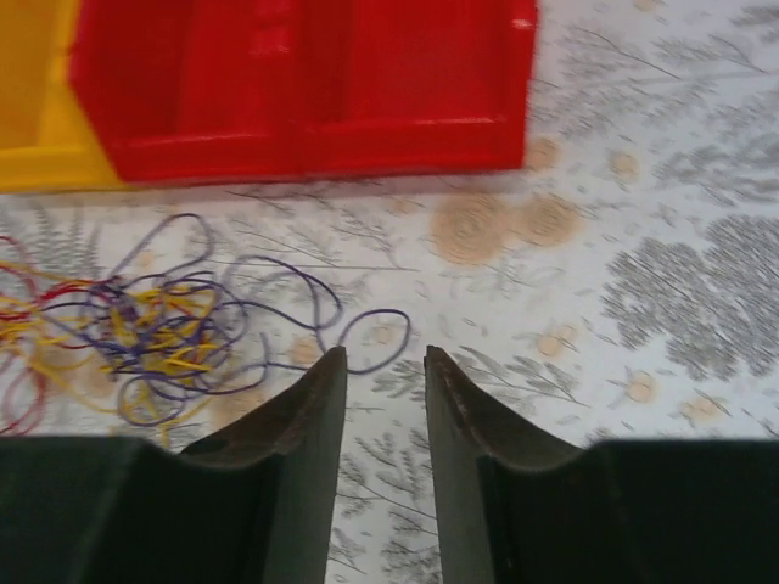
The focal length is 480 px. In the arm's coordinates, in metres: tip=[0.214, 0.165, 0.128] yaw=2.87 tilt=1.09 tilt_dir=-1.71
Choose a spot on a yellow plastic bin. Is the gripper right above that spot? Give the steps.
Yellow plastic bin: at (37, 161)
Where the gripper would land: (441, 374)
Error right in the picture ~ -0.247 m
Error up in the picture ~ 0.133 m
Picture right, in the arm's axes = (cos(yaw), sin(yaw)) = (cos(2.87), sin(2.87)) = (-0.963, 0.268)
Picture up, in the arm's axes = (-sin(yaw), cos(yaw)) = (-0.268, -0.963)
Move = error right * picture right + error up * picture up = -0.247 * (-0.963, 0.268) + 0.133 * (-0.268, -0.963) = (0.202, -0.194) m
New position = tip + move = (0.214, 0.165) + (0.202, -0.194) = (0.416, -0.029) m
Length of the move = sqrt(0.202**2 + (-0.194)**2) = 0.280 m
Lined up (within 0.02 m)? 0.280 >= 0.02, so no
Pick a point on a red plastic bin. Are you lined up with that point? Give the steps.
Red plastic bin: at (199, 90)
Where the gripper would land: (441, 374)
Error right in the picture ~ -0.163 m
Error up in the picture ~ 0.194 m
Picture right, in the arm's axes = (cos(yaw), sin(yaw)) = (cos(2.87), sin(2.87)) = (-0.963, 0.268)
Picture up, in the arm's axes = (-sin(yaw), cos(yaw)) = (-0.268, -0.963)
Move = error right * picture right + error up * picture up = -0.163 * (-0.963, 0.268) + 0.194 * (-0.268, -0.963) = (0.105, -0.231) m
New position = tip + move = (0.214, 0.165) + (0.105, -0.231) = (0.319, -0.066) m
Length of the move = sqrt(0.105**2 + (-0.231)**2) = 0.254 m
Lined up (within 0.02 m)? 0.254 >= 0.02, so no
